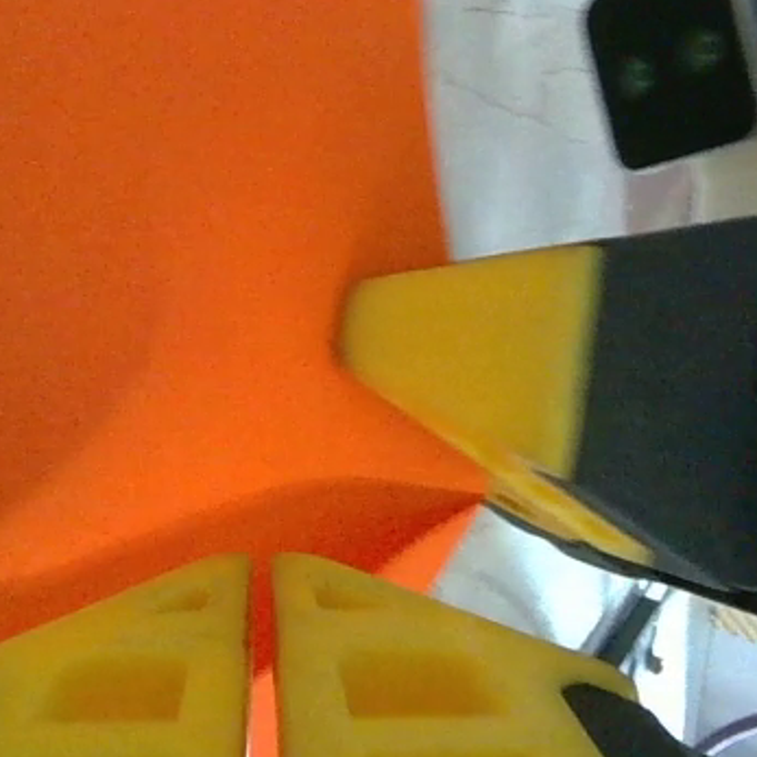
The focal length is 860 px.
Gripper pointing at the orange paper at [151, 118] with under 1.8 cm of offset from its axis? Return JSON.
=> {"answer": false}
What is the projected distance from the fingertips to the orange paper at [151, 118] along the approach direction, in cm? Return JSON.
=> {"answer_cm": 4.6}
